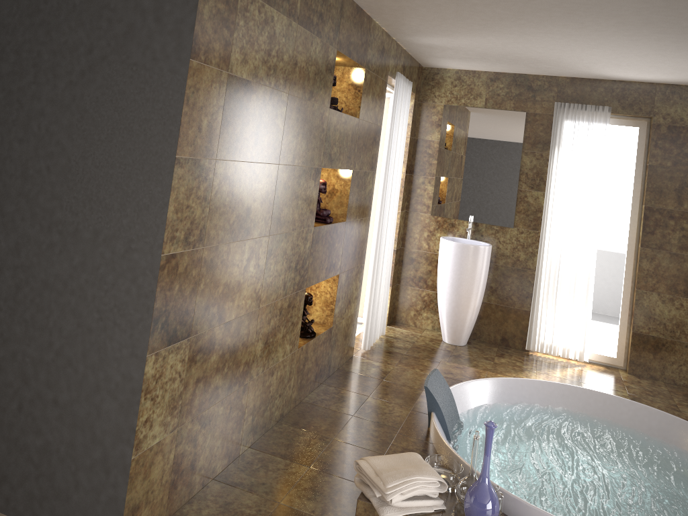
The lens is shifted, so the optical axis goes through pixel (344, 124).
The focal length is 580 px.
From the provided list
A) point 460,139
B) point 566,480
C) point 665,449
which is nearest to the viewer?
point 566,480

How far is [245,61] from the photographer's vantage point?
250 cm

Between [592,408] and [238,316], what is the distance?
252cm

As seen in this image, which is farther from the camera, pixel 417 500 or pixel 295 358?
pixel 295 358

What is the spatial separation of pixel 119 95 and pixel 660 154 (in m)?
4.55

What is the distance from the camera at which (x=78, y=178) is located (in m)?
2.24

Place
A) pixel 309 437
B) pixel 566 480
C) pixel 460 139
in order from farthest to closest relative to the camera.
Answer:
pixel 460 139 > pixel 309 437 > pixel 566 480

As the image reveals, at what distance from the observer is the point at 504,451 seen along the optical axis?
3.05 m

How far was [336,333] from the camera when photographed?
403cm

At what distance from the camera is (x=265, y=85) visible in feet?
8.82

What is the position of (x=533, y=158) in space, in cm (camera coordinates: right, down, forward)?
(174, 31, 533)

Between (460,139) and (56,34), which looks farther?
(460,139)

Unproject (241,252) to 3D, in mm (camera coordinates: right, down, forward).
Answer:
(-465, 583, 2636)

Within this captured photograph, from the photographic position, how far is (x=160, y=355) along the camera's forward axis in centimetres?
213

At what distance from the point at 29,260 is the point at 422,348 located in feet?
11.5

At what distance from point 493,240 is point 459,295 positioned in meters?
0.66

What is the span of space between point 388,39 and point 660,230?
2846mm

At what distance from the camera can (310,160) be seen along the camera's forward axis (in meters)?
3.29

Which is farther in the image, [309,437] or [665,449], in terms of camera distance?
[665,449]

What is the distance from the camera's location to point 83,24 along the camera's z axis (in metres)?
2.30

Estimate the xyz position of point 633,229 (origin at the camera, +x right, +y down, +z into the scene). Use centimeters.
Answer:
(254, 92, 510)

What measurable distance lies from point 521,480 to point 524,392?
3.45ft

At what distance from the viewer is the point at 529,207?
5303 millimetres
